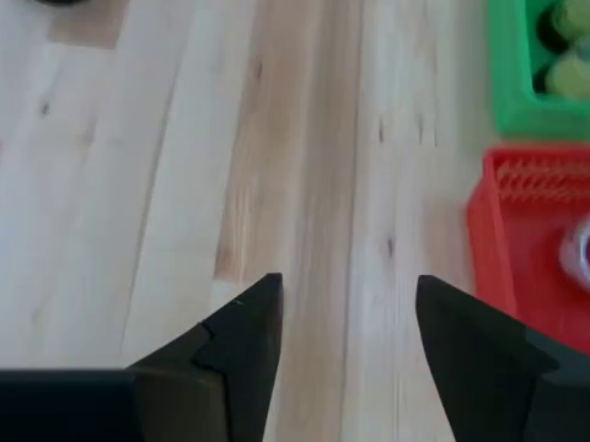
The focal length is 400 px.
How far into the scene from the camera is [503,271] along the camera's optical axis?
18.3cm

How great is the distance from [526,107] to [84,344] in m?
0.274

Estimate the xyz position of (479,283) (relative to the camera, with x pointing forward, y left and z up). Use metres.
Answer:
(0.224, -0.106, -0.036)

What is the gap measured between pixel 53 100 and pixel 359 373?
0.253 metres

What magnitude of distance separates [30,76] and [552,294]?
0.354m

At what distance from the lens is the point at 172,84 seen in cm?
26.6

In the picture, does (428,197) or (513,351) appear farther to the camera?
(428,197)

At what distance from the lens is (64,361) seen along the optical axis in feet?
0.716

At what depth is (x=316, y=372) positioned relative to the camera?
21.9 cm

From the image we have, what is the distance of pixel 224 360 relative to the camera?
0.205ft

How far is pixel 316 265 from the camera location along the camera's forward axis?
0.236 metres

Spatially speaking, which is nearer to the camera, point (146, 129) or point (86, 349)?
point (86, 349)

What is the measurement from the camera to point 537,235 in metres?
0.241

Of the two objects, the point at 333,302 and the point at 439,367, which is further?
the point at 333,302

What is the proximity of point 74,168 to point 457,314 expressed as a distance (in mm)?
243

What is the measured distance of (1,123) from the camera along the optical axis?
0.256m

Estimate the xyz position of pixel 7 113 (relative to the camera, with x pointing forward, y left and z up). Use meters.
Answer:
(0.258, 0.180, 0.067)
